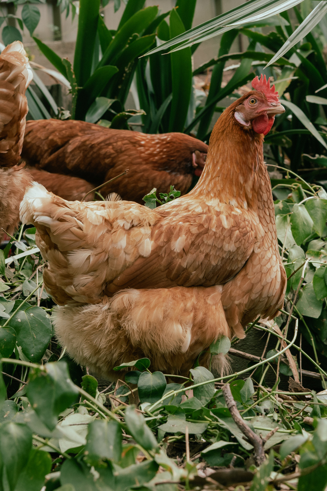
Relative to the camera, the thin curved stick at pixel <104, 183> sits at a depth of 962 mm.
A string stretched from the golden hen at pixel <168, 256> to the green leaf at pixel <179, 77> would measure 673 mm.
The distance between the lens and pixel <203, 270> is 807 mm.
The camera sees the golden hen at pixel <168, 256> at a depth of 799 mm.
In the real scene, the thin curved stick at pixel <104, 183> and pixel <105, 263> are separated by 217 mm, point to point.
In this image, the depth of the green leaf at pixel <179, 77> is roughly 1354 mm.
